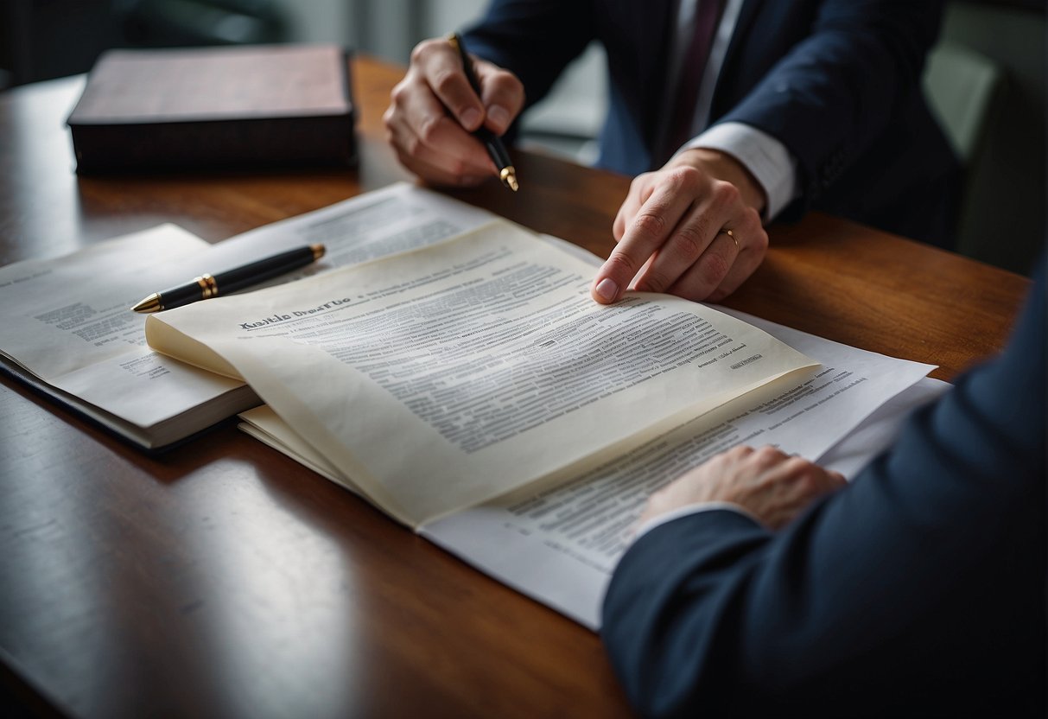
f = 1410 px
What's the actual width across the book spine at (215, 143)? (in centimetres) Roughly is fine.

Around 4 centimetres across.

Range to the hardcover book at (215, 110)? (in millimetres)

Estimated at 1041 millimetres.

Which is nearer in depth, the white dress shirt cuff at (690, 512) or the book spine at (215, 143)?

That's the white dress shirt cuff.

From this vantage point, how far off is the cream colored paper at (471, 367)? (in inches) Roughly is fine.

29 inches or so.

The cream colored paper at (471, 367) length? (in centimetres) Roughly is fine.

It's about 35 centimetres long.

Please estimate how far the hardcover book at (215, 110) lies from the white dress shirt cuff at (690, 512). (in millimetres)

About 572 millimetres apart.

